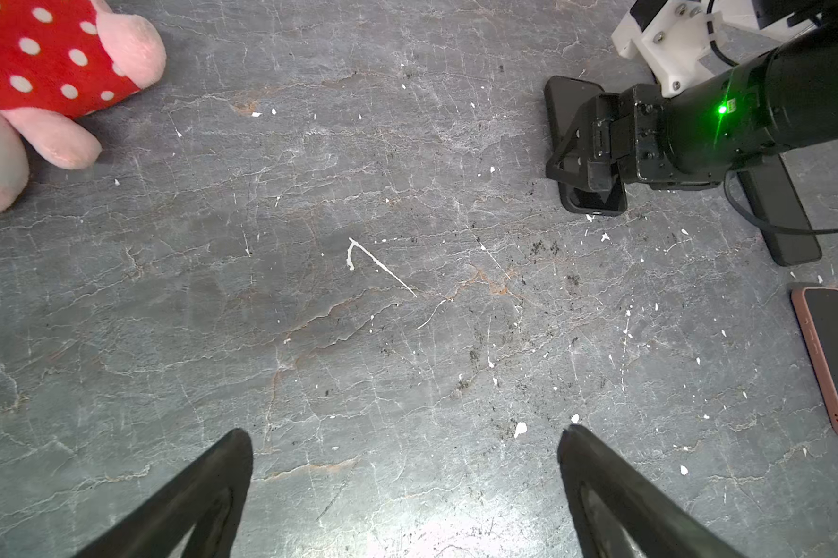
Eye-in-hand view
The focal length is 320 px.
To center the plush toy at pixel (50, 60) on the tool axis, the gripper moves 21.5 cm to the left and 10.8 cm up.
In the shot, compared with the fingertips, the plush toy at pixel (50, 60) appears higher.
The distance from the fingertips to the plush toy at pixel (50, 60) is 28.9 cm.
